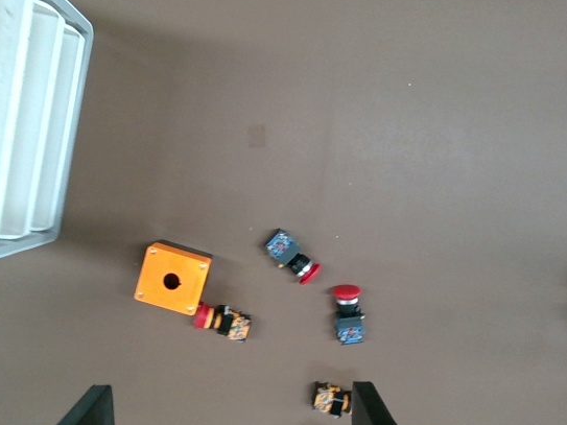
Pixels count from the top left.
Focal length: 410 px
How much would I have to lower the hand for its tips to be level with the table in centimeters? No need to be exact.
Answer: 40
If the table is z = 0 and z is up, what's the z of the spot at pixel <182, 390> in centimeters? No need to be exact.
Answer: 0
